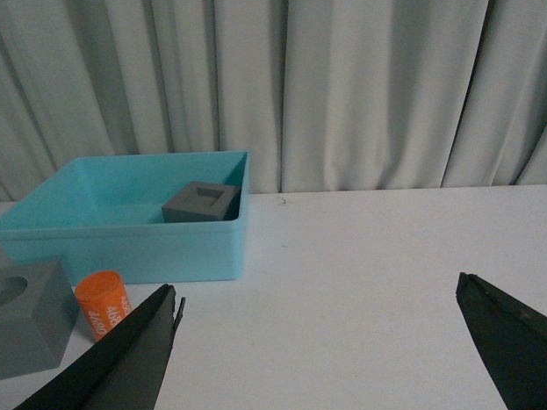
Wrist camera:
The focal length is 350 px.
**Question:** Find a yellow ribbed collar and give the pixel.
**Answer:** I can't answer that: there isn't a yellow ribbed collar in the photo.

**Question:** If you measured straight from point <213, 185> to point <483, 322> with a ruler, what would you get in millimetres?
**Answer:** Straight line: 490 millimetres.

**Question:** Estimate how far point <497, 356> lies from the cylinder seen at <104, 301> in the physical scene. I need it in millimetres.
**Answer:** roughly 358 millimetres

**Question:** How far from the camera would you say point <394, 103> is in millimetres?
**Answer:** Around 616 millimetres.

